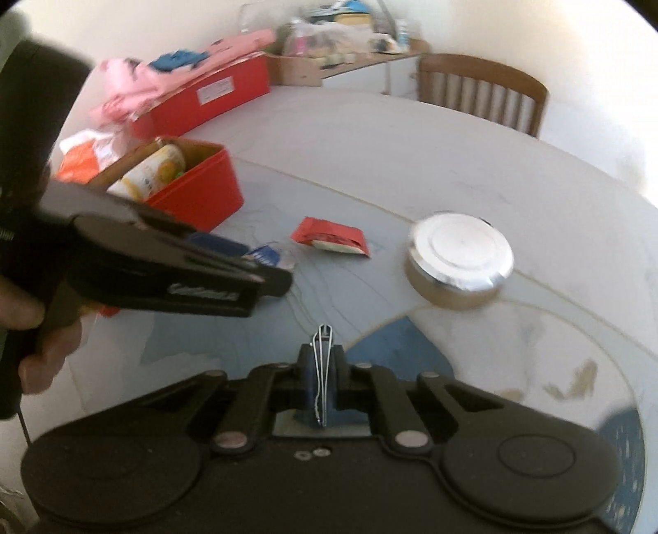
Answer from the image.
Prompt: How far is the silver lid from me, looking through this camera (cm)?
Response: 19.0 cm from the camera.

Prompt: how big is the red packet lengthwise
[cm]
Response: 5.4 cm end to end.

Prompt: So how far away from us is the red packet in this picture (cm)?
Response: Somewhere near 22.6 cm.

Prompt: Kindly provide the distance between the silver lid at (457, 251) and the red packet at (313, 232). [cm]
Response: Close to 10.4 cm.

